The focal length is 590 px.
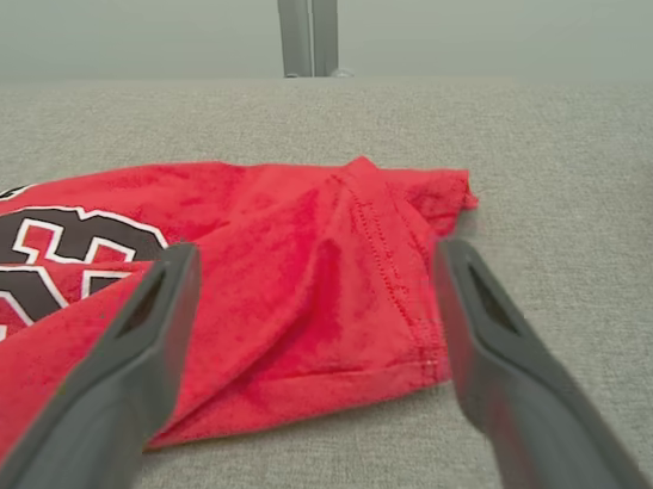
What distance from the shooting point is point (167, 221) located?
27.3 centimetres

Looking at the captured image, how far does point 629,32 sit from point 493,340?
2.500ft

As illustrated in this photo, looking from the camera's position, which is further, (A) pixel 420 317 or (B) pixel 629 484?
(A) pixel 420 317

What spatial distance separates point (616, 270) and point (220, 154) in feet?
0.753

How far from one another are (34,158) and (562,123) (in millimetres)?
351

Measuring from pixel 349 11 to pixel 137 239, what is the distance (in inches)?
21.87

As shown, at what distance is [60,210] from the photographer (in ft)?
0.857

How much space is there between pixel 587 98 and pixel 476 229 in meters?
0.193

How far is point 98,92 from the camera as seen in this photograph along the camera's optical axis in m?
0.452

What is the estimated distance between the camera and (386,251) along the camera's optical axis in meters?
0.246

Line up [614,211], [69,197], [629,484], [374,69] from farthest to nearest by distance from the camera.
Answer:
[374,69]
[614,211]
[69,197]
[629,484]

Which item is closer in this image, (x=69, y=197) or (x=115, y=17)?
(x=69, y=197)

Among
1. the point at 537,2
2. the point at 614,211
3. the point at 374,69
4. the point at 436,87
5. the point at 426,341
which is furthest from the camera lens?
the point at 374,69

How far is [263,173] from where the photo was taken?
0.973 ft

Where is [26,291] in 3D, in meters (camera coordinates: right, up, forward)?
(-0.119, -0.019, 0.228)

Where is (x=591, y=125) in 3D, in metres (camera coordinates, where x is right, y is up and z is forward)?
(0.176, 0.079, 0.396)

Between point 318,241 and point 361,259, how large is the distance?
19mm

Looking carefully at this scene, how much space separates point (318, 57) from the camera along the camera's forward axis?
2.520 feet

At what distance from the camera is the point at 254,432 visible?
22.7 centimetres

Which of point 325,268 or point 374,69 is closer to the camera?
point 325,268

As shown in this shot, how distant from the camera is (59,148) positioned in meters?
0.375

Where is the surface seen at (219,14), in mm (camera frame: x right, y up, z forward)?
(-136, 292, 724)

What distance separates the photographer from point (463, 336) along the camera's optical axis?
0.292 feet
